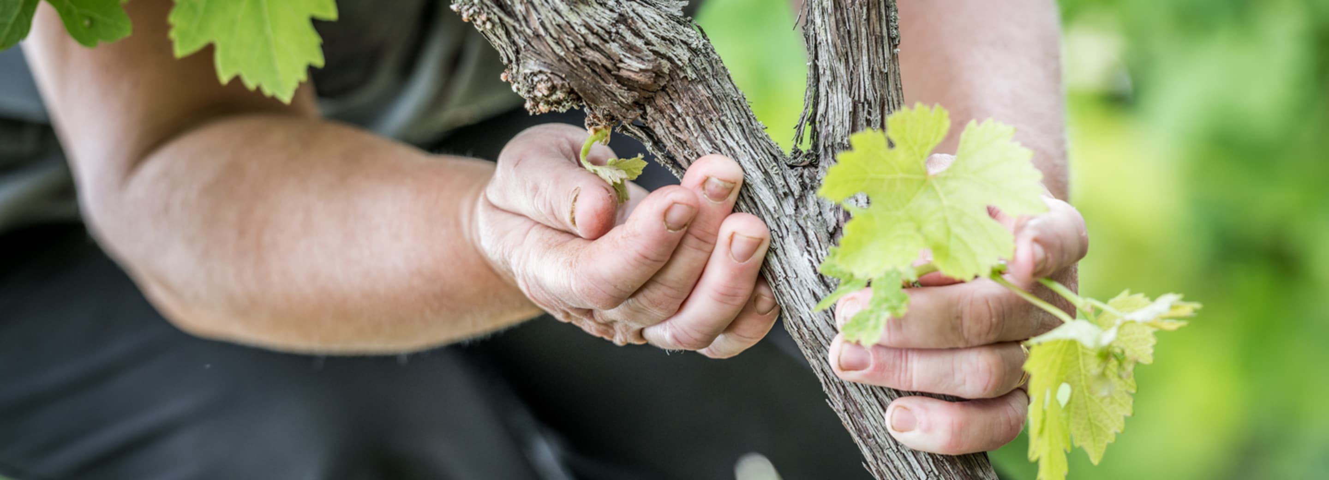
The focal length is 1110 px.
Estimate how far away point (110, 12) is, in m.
0.40
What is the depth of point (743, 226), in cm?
41.6
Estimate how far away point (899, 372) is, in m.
0.42
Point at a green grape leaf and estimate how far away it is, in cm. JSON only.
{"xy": [930, 195], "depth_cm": 35.0}
